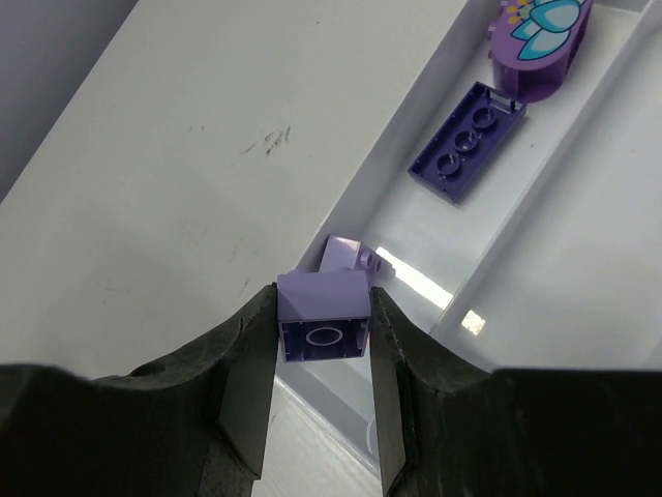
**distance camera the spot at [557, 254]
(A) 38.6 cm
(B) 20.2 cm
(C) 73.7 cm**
B

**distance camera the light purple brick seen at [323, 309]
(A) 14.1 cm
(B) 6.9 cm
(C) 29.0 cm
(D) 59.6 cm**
A

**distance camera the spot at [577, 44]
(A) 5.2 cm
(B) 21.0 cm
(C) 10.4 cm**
B

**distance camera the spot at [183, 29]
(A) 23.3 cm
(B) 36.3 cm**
B

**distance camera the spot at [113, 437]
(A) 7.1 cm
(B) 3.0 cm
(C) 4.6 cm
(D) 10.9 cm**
C

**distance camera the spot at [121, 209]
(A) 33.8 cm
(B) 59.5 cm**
A

